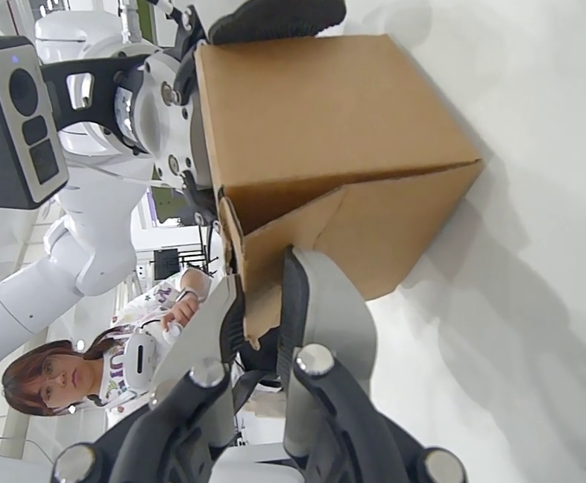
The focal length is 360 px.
the carton near (329, 136) distance from the surface at (358, 84) = 1.2 inches.
the surface at (490, 327) z-depth = 4.7 inches.
the carton near (329, 136) range from camera = 4.4 inches.
the surface at (358, 84)/the surface at (540, 426) farther from lens = The surface at (358, 84).
